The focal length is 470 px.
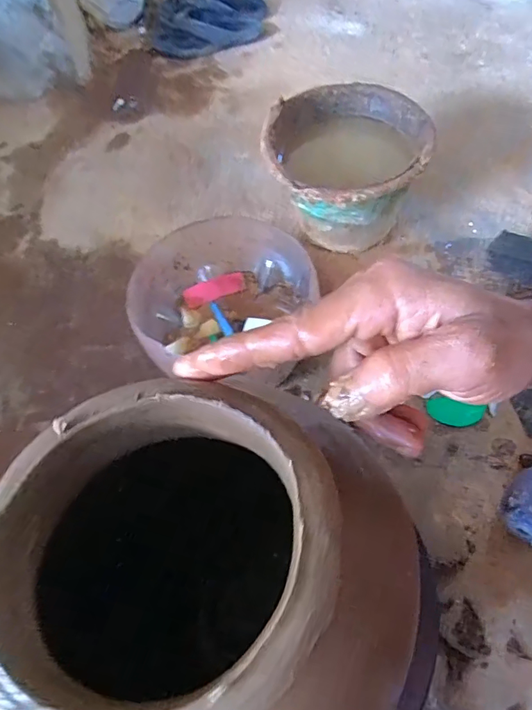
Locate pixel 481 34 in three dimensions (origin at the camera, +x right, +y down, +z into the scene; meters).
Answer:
(0.519, -0.747, 1.068)

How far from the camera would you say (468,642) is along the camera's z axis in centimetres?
46.9

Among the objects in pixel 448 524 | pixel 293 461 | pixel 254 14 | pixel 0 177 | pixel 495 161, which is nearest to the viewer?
pixel 293 461

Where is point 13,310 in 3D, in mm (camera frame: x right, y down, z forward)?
(-375, -65, 806)

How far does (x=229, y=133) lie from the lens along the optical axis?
976 mm

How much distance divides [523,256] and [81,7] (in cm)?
115.2

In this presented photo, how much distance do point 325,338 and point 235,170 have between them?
0.79m

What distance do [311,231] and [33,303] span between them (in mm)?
452

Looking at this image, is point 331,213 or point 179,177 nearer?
point 331,213

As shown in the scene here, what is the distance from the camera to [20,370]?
29.13 inches

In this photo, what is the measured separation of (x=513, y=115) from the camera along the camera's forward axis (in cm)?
92.8

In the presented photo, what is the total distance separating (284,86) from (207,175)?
1.185 ft

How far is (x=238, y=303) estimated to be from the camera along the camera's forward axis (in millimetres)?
732

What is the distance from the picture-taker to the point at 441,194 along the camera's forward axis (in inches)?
32.05

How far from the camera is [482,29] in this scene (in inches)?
42.38

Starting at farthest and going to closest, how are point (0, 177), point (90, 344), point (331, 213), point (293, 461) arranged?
point (0, 177) → point (90, 344) → point (331, 213) → point (293, 461)

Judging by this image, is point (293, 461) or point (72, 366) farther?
point (72, 366)

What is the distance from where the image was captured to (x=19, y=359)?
0.75 metres

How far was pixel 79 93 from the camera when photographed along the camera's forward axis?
1095 millimetres

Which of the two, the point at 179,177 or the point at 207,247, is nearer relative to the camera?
the point at 207,247

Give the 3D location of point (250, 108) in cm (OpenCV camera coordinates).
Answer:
(-1.3, -51.6, 103.3)

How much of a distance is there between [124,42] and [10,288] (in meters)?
0.75

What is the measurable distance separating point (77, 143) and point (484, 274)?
2.668 ft
